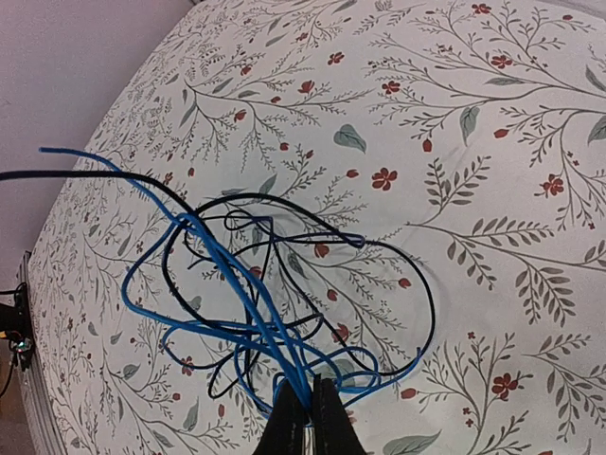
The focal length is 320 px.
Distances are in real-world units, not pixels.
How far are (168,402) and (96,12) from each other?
72.1 centimetres

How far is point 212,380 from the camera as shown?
20.8 centimetres

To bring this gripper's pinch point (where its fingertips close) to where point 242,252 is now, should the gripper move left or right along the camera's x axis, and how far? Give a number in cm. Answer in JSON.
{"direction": "left", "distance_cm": 4.7}

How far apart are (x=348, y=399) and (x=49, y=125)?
74.8 centimetres

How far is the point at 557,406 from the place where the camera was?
108 millimetres

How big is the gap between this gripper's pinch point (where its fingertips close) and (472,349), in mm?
98

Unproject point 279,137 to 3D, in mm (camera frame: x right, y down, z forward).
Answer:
(-20, -73, 263)

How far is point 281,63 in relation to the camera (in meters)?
0.31

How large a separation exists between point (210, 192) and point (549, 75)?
0.29 metres

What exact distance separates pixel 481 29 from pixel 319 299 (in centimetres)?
24.7

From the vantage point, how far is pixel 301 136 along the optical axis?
0.825 feet

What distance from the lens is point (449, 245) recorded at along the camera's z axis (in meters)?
0.17

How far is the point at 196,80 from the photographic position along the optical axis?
38.9 cm

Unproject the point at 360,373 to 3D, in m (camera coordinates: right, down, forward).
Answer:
(0.031, 0.082, 0.166)

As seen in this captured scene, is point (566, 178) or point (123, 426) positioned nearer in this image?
point (566, 178)

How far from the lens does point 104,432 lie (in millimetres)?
246

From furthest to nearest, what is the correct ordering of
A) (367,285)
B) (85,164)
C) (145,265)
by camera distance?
(85,164), (145,265), (367,285)

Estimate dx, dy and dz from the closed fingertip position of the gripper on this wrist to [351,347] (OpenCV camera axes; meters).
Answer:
(0.026, 0.017, 0.080)

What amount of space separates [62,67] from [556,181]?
79.5 cm

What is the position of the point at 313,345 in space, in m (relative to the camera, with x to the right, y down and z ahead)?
(0.006, 0.072, 0.185)

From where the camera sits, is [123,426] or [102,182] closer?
[123,426]

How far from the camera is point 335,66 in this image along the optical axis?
0.27m

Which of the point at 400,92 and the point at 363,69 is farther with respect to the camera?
the point at 363,69

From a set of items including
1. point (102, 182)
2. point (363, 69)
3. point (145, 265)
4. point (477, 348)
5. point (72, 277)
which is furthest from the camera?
point (102, 182)

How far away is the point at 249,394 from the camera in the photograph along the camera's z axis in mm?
190

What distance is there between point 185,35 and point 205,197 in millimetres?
415

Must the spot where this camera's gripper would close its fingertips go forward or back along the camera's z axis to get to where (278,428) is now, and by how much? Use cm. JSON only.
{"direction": "back", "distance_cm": 2.8}
